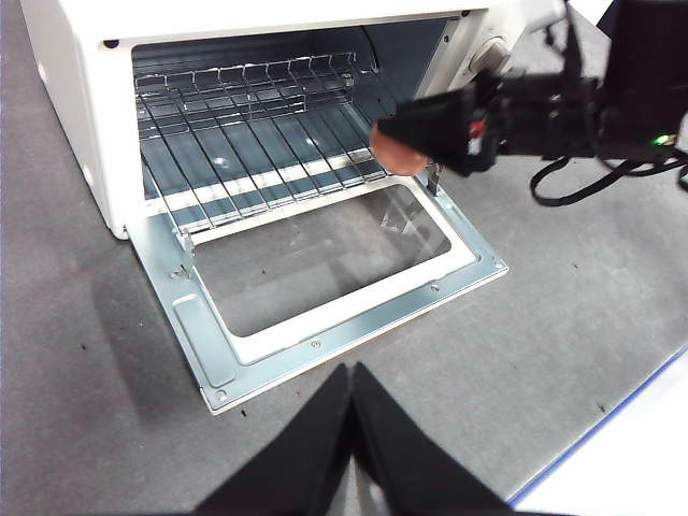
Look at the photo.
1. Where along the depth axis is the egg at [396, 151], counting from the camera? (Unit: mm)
From where the picture was taken, the egg at [396, 151] is about 387 millimetres away.
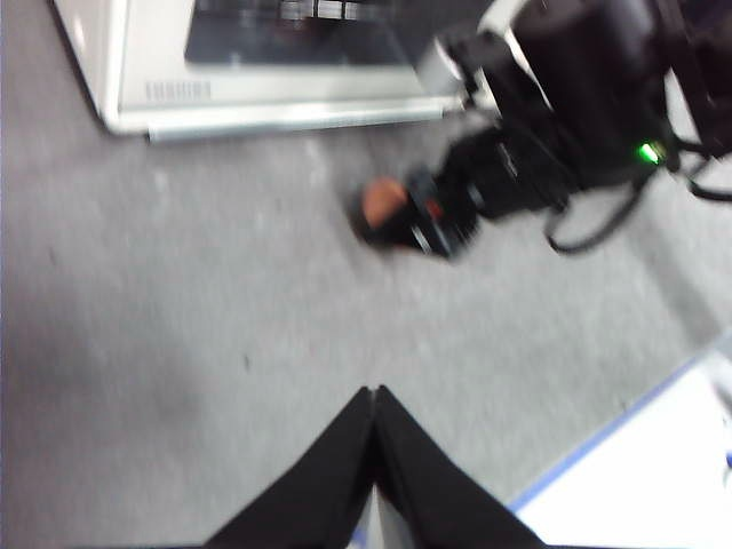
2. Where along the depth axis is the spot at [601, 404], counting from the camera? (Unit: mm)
From where the picture was taken, the spot at [601, 404] is about 435 millimetres away.
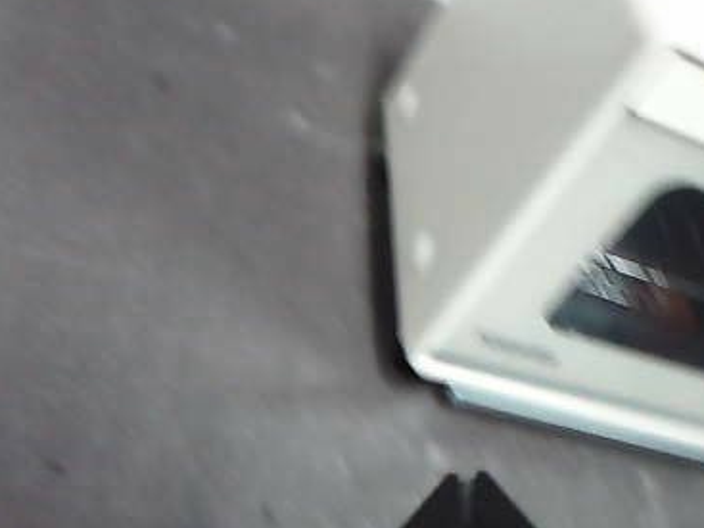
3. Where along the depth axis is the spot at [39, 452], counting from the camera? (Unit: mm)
From where the picture was taken, the spot at [39, 452] is about 309 millimetres away.
